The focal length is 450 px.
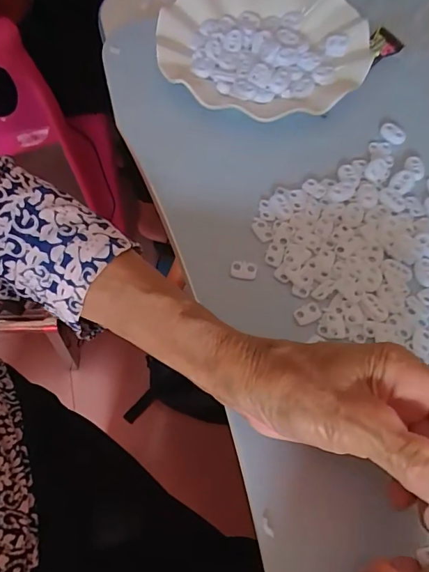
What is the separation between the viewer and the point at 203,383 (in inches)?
9.48

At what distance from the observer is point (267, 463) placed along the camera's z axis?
0.263 m

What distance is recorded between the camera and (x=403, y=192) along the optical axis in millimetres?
366

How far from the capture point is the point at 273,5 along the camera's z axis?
1.504ft

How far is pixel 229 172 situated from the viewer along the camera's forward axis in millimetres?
484

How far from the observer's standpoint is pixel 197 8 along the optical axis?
444 millimetres

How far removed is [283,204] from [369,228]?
0.213 ft

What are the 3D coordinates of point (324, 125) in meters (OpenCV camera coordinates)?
(0.093, -0.135, 0.408)

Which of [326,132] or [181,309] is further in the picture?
[326,132]

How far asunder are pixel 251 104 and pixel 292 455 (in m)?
0.278

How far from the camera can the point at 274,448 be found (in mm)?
266

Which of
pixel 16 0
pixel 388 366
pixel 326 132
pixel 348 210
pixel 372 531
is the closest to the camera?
pixel 388 366

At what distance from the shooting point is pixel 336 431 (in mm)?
198

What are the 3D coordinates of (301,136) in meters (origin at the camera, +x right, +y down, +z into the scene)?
(0.073, -0.125, 0.405)

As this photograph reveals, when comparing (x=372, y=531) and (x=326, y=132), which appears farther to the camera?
(x=326, y=132)

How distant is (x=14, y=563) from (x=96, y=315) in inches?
7.39

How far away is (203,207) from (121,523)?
0.350 m

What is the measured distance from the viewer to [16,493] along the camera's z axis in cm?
32.1

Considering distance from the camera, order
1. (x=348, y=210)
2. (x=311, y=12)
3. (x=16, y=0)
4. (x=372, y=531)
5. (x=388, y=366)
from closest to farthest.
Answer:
(x=388, y=366) → (x=372, y=531) → (x=348, y=210) → (x=311, y=12) → (x=16, y=0)

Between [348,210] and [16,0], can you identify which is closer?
[348,210]

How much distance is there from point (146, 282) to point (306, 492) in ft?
0.503

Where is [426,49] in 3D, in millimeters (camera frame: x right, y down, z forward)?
(195, -216, 454)

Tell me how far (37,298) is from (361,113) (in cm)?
30.8
